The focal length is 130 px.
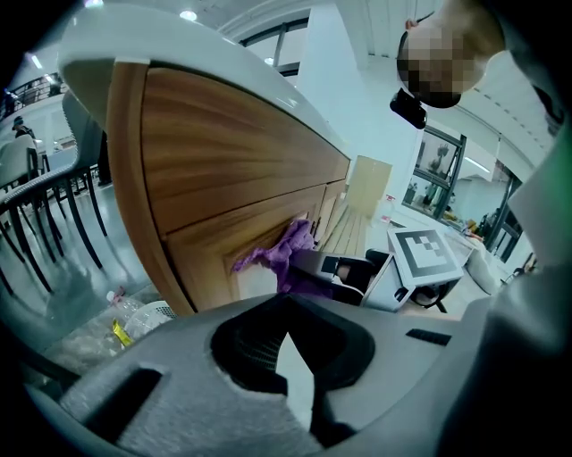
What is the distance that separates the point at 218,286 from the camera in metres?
0.101

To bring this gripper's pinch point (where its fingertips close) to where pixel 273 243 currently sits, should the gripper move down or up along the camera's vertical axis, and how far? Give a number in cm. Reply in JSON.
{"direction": "up", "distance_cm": 3.2}

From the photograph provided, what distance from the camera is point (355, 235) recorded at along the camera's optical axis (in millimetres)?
1412

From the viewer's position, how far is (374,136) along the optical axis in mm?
1768

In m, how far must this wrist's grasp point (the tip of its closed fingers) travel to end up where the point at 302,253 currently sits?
0.058

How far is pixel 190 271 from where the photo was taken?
0.237ft

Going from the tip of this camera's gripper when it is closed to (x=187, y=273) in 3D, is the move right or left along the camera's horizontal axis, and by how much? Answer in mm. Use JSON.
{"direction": "left", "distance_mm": 69}

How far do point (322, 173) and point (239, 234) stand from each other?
0.592ft

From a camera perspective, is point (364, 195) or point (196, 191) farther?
point (364, 195)

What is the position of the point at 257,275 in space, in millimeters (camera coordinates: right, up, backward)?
(-35, -62, -161)

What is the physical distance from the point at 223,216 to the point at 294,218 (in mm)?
118

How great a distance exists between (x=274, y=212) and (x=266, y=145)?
66 millimetres

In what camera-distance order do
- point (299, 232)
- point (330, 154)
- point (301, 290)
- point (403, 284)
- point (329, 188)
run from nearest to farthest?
point (403, 284) < point (301, 290) < point (299, 232) < point (330, 154) < point (329, 188)

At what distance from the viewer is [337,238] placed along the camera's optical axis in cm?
126.1

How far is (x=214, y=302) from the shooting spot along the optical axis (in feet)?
0.337

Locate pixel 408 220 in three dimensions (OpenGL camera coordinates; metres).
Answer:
(2.204, 0.090, -1.920)

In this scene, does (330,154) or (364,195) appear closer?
(330,154)

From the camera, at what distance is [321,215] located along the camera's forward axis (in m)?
0.325

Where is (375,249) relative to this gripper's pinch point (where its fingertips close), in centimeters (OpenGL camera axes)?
(7.6, 3.1, -0.1)

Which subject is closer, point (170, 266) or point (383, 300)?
point (170, 266)

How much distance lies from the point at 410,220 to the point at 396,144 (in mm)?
1351

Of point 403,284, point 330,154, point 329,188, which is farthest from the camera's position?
point 329,188

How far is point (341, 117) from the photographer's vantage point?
1.893 metres

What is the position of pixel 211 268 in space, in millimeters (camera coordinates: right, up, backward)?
(-53, -30, -87)

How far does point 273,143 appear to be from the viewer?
9.2 centimetres

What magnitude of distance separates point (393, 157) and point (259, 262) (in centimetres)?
270.3

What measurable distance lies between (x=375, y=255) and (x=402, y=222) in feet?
9.054
